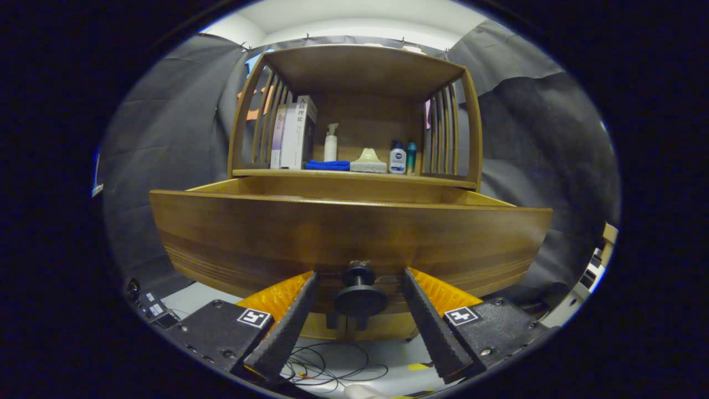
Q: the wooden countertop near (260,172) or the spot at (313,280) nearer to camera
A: That would be the spot at (313,280).
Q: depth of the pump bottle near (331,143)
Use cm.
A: That's 60.6 centimeters.
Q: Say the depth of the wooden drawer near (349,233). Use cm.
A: Around 13.5 centimeters.
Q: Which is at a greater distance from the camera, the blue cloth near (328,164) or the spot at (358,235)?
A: That's the blue cloth near (328,164).
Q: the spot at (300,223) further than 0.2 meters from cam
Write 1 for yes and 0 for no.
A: 0
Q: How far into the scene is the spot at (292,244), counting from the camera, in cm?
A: That's 13.6 centimeters.
